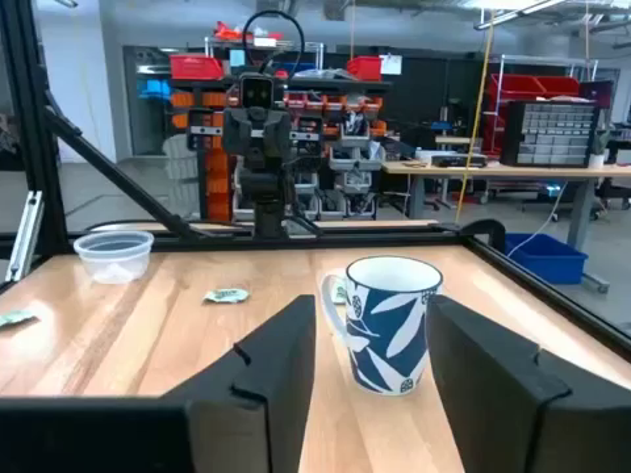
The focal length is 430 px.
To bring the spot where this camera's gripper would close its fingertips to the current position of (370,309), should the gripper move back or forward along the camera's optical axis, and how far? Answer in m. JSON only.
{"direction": "forward", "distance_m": 0.233}

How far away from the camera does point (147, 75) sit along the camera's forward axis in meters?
5.085

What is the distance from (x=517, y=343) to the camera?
0.075 metres

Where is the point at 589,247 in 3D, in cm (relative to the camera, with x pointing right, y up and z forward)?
(218.9, -8.9, 329.3)

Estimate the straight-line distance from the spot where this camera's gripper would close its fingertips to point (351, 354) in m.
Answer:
0.284

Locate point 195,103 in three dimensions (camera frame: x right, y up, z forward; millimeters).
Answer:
(-668, 742, 2373)

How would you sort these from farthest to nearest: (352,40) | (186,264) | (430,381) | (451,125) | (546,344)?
(352,40), (451,125), (186,264), (546,344), (430,381)

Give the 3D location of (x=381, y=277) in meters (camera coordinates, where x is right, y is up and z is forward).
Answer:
(0.062, -0.039, 0.394)

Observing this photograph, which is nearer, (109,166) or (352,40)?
(109,166)

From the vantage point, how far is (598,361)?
16.48 inches

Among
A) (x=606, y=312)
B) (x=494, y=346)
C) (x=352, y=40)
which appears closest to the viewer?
(x=494, y=346)

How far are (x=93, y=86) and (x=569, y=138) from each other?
5074 mm

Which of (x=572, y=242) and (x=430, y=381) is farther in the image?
(x=572, y=242)

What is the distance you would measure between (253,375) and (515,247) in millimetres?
2861

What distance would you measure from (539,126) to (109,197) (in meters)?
3.517

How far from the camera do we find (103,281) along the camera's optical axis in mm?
590

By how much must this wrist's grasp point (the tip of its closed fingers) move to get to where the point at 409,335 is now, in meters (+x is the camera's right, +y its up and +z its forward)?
(0.062, -0.062, 0.232)

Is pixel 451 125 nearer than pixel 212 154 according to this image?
No

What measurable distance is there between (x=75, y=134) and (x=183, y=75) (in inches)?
74.40

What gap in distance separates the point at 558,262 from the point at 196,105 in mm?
2302

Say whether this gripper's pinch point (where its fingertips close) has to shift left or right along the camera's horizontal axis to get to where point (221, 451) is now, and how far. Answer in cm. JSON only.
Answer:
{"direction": "left", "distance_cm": 2.3}

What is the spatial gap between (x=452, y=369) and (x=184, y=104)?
2557 millimetres

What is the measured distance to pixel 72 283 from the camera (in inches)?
23.11

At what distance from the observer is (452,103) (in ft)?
14.288

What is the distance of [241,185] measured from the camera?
74.0cm

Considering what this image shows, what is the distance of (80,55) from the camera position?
5.027m

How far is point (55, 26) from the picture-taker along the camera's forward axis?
194.68 inches
